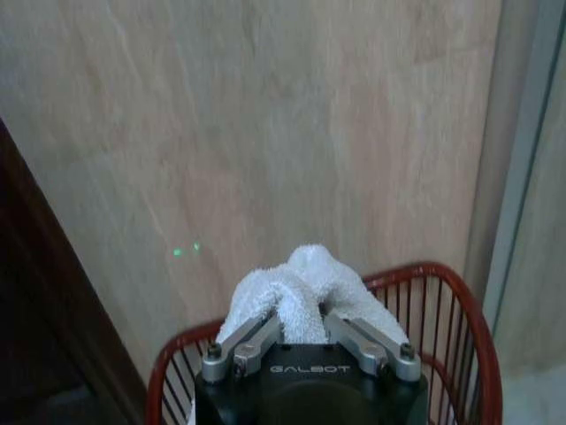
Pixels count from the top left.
Does the surface at (158, 117) fall at a range of less than 0.2 m from the camera?

no

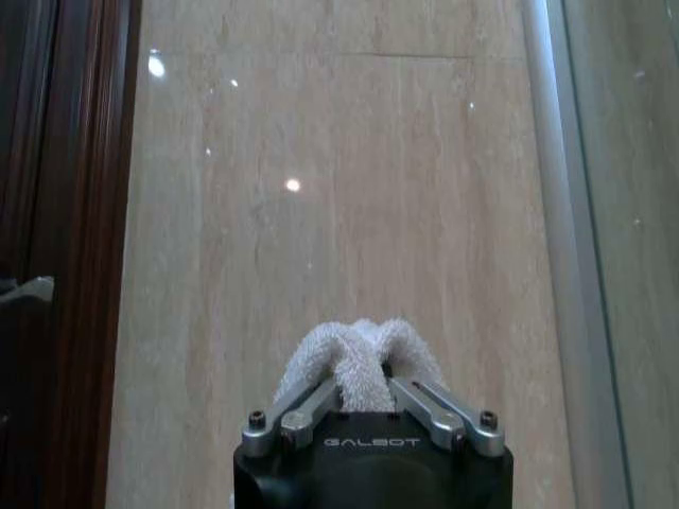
Does the surface at (398, 353) fall at a range of less than 0.1 m from the camera?

no

